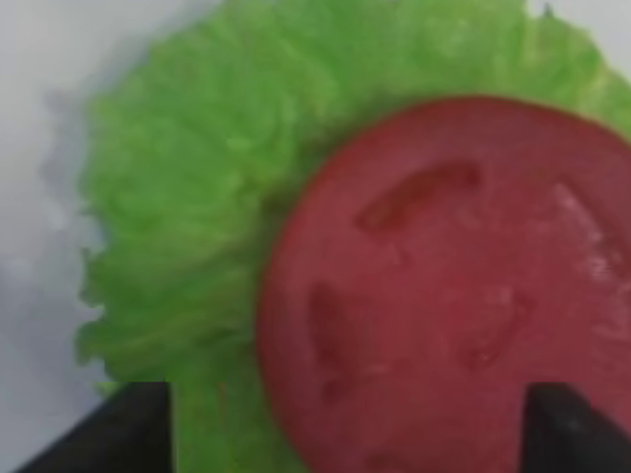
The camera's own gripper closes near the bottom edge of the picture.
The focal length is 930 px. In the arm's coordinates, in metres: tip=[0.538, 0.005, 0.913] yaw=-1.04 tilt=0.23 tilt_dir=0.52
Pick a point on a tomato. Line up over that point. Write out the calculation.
Tomato: pixel (481, 312)
Where the gripper would land: (347, 369)
Offset right in the image ≈ 0.024 m
Offset up in the image ≈ 0.011 m
Image right, in the arm's axes = (cos(yaw), sin(yaw)) = (cos(-1.04), sin(-1.04)) = (0.506, -0.862)
Image up, in the arm's axes = (-sin(yaw), cos(yaw)) = (0.862, 0.506)
Move = offset right × image right + offset up × image up = 0.024 × (0.506, -0.862) + 0.011 × (0.862, 0.506) = (0.022, -0.015) m
Target = tip + move = (0.538, 0.005) + (0.022, -0.015) = (0.560, -0.010) m
Length of the move = √(0.022² + (-0.015)²) = 0.027 m
Lined up before the move (within 0.02 m)? 0.027 ≥ 0.02, so no
